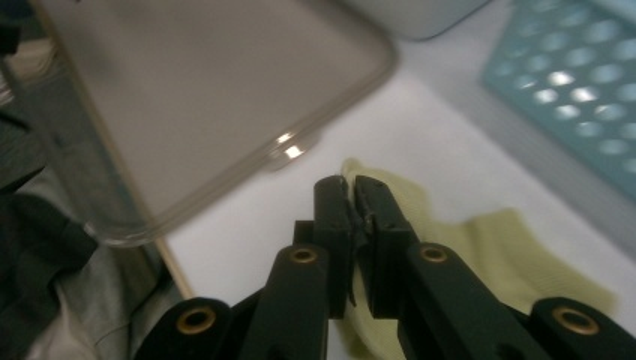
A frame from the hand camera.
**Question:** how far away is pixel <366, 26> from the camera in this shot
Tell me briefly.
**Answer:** 0.256m.

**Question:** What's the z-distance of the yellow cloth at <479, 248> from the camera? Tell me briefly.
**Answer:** Estimated at 0.176m.

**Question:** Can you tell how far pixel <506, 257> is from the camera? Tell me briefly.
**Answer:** I'd say 0.174m.

